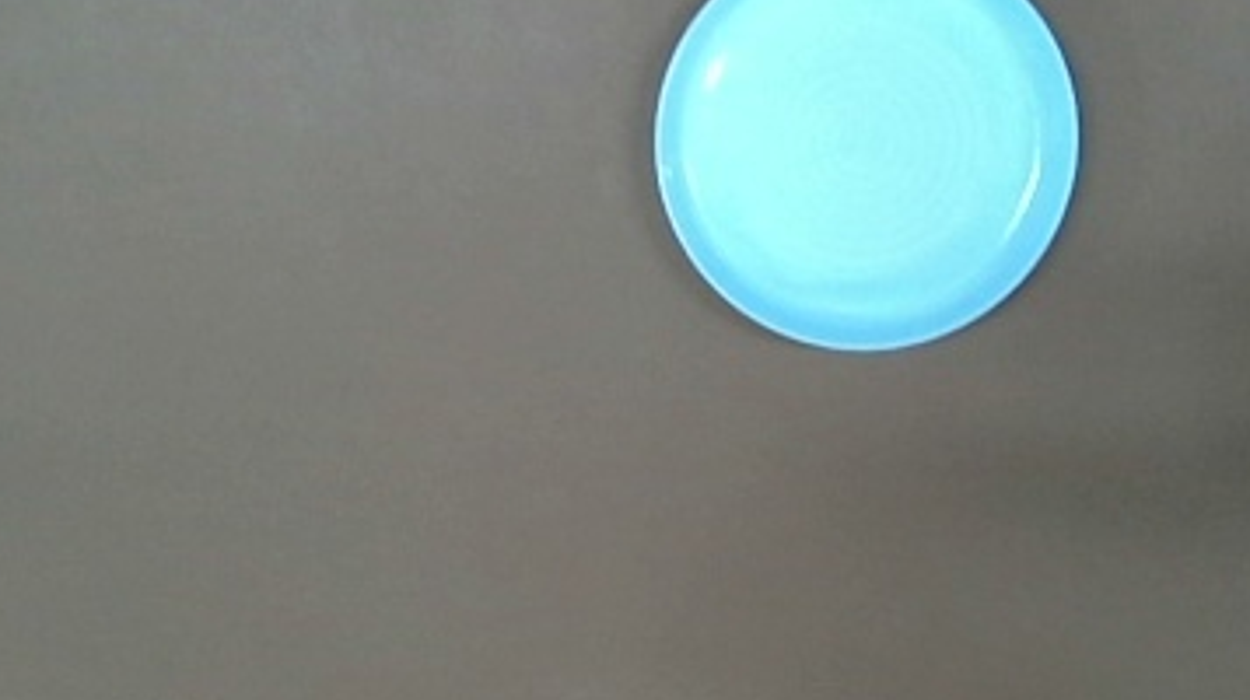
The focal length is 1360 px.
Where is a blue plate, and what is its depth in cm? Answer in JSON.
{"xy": [870, 96], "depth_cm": 60.9}
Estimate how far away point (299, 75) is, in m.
0.64
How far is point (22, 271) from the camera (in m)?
0.66
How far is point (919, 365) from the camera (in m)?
0.63
